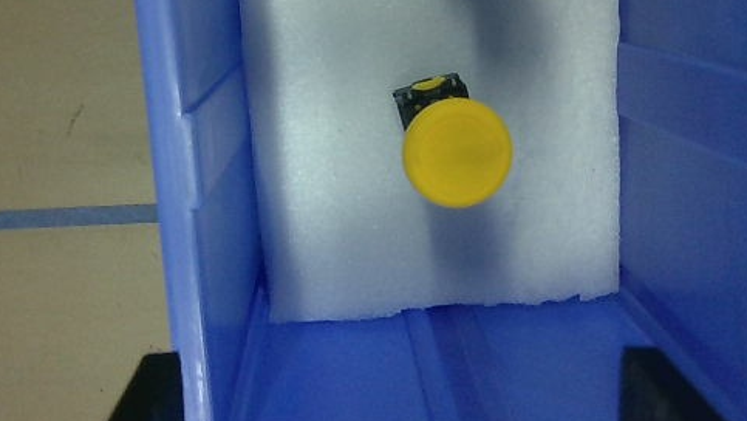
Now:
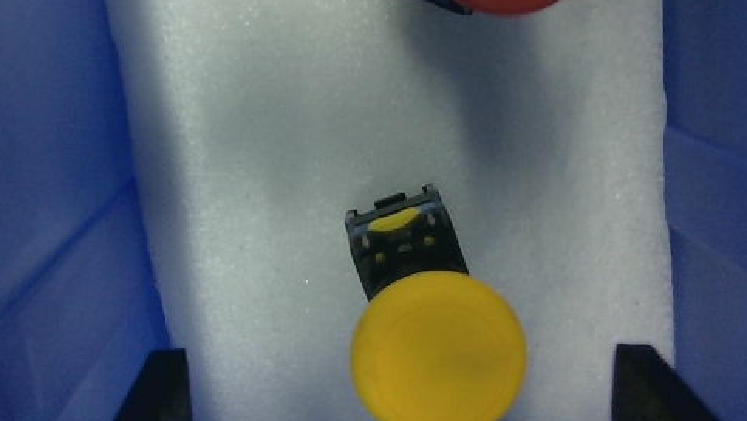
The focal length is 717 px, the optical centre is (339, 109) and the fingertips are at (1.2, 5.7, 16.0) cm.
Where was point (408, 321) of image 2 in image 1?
[440, 125]
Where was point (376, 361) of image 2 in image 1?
[419, 149]
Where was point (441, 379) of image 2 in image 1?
[458, 164]
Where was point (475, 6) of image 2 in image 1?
out of view
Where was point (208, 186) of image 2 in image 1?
[294, 68]
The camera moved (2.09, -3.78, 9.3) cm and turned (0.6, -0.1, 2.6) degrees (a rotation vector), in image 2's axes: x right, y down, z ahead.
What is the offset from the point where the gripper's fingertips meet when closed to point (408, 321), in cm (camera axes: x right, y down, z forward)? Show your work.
In image 1: (440, 125)
Lens distortion: small
Corrected for the turn = (440, 125) rotated by (-0.6, 0.1, -2.6) degrees = (442, 128)
Shift in y = 128 - 321 = -193 px
Pixels from centre = 128 - 109 = 19 px
Depth = (focal length * move down - pixels from centre * move ahead) / shift = (717 * (-3.78) - 19 * 9.3) / (-193) = (-2710.26 - 176.7) / (-193) = -2886.96 / (-193) = 15.0 cm
Right of the camera = (x - centre x) * depth / focal length = (408 - 339) * 15.0 / 717 = 1.4 cm
Down from the camera = (y - centre y) * depth / focal length = (321 - 109) * 15.0 / 717 = 4.4 cm
From the fingertips = (right, down, depth) - fingertips = (1.4, 4.4, 15.0) - (1.2, 5.7, 16.0) = (0.2, -1.3, -1.0) cm
Would closing now pinch that exact spot? maybe
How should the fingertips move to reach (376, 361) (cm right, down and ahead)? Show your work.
In image 1: (419, 149)
Lens distortion: small
Corrected for the turn = (419, 149) rotated by (-0.6, 0.1, -2.6) degrees = (422, 153)
Shift in y = 153 - 361 = -208 px
Pixels from centre = 153 - 109 = 44 px
Depth = (focal length * move down - pixels from centre * move ahead) / shift = (717 * (-3.78) - 44 * 9.3) / (-208) = (-2710.26 - 409.2) / (-208) = -3119.46 / (-208) = 15.0 cm
Right of the camera = (x - centre x) * depth / focal length = (376 - 339) * 15.0 / 717 = 0.8 cm
Down from the camera = (y - centre y) * depth / focal length = (361 - 109) * 15.0 / 717 = 5.3 cm
From the fingertips = (right, down, depth) - fingertips = (0.8, 5.3, 15.0) - (1.2, 5.7, 16.0) = (-0.4, -0.4, -1.0) cm
Would closing now pinch that exact spot? yes
